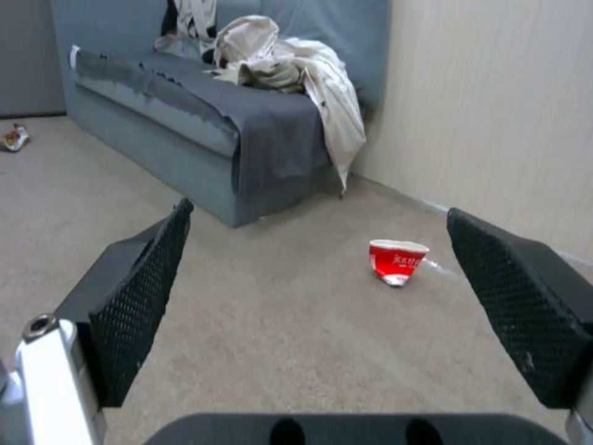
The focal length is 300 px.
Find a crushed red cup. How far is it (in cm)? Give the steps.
Pixel: (396, 260)
Opposite edges: (371, 261), (418, 265)
Size in pixels = √((418 - 371)² + (265 - 261)²) = 47 px
Real size ≈ 12.2 cm
Distance = focal length · real size / size in pixels = 300 · 12.2 / 47 = 77.9 cm
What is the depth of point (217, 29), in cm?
155.8
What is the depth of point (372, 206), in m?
1.18
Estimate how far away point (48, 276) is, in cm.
66.7
